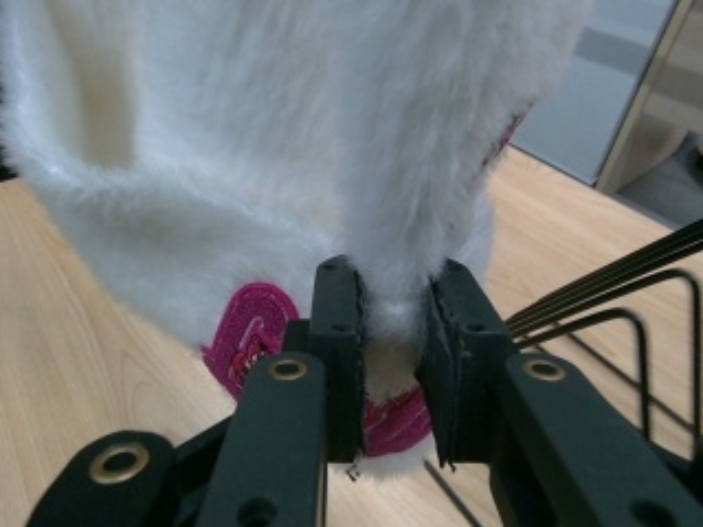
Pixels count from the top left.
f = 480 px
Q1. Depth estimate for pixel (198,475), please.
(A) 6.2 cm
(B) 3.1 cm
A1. A

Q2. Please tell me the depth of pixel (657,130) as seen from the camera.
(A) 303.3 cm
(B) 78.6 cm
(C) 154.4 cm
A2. C

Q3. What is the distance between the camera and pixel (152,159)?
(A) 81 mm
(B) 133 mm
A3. B

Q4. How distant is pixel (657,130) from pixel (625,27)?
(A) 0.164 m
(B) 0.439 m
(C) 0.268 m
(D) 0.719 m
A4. B

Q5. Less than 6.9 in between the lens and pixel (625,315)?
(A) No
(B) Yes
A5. A

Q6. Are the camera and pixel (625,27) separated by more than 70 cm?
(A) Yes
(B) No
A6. A

